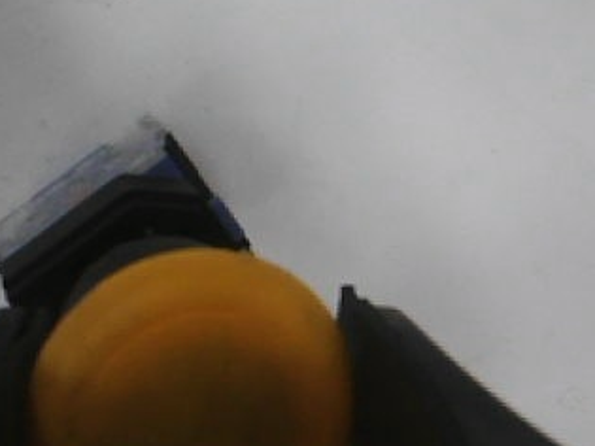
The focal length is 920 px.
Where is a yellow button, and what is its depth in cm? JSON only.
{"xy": [191, 390], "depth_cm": 10.2}
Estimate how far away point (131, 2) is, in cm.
16.6
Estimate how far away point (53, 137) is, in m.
0.168
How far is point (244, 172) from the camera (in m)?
0.179
